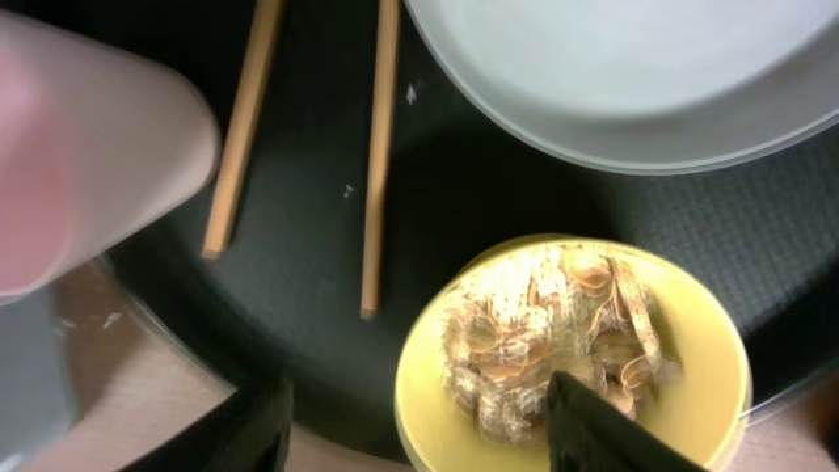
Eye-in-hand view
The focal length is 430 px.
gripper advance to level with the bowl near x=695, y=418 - 44 millimetres
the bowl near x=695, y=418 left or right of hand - right
